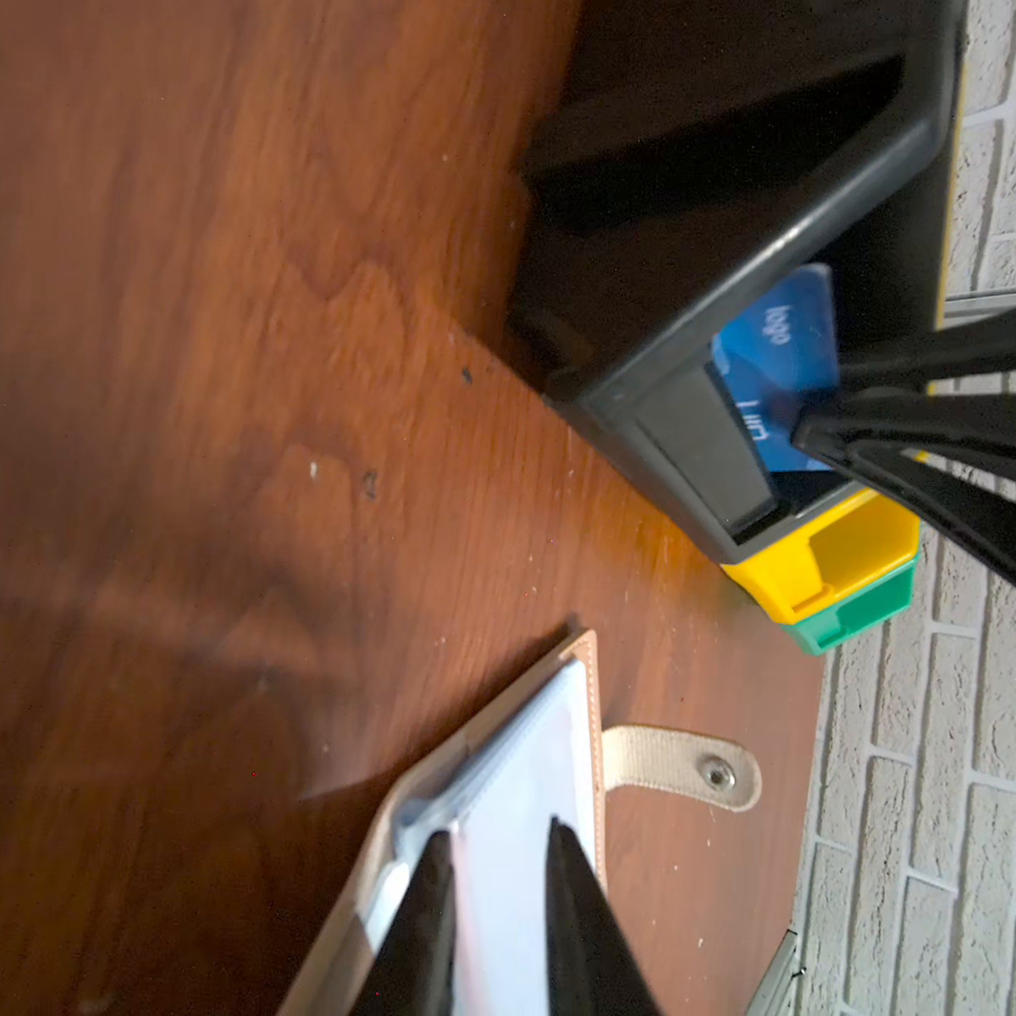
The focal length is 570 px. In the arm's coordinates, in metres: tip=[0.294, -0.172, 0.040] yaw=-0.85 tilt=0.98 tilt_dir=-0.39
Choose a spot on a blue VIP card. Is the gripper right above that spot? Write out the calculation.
Blue VIP card: pixel (797, 350)
Spot straight below the gripper: (388, 803)
Offset right in the picture ≈ 0.089 m
Offset up in the picture ≈ 0.087 m
Picture right, in the arm's axes = (cos(yaw), sin(yaw)) = (cos(-0.85), sin(-0.85)) = (0.660, -0.751)
Picture up, in the arm's axes = (-sin(yaw), cos(yaw)) = (0.751, 0.660)
Move = offset right × picture right + offset up × picture up = 0.089 × (0.660, -0.751) + 0.087 × (0.751, 0.660) = (0.124, -0.009) m
New position = tip + move = (0.294, -0.172) + (0.124, -0.009) = (0.418, -0.181) m
Distance to move = √(0.124² + (-0.009)²) = 0.124 m
Lined up (within 0.02 m)? 0.124 ≥ 0.02, so no
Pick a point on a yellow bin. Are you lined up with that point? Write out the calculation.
Yellow bin: pixel (853, 544)
Spot straight below the gripper: (388, 803)
Offset right in the picture ≈ 0.250 m
Offset up in the picture ≈ 0.027 m
Picture right, in the arm's axes = (cos(yaw), sin(yaw)) = (cos(-0.85), sin(-0.85)) = (0.660, -0.751)
Picture up, in the arm's axes = (-sin(yaw), cos(yaw)) = (0.751, 0.660)
Move = offset right × picture right + offset up × picture up = 0.250 × (0.660, -0.751) + 0.027 × (0.751, 0.660) = (0.185, -0.170) m
New position = tip + move = (0.294, -0.172) + (0.185, -0.170) = (0.479, -0.342) m
Distance to move = √(0.185² + (-0.170)²) = 0.251 m
Lined up (within 0.02 m)? 0.251 ≥ 0.02, so no
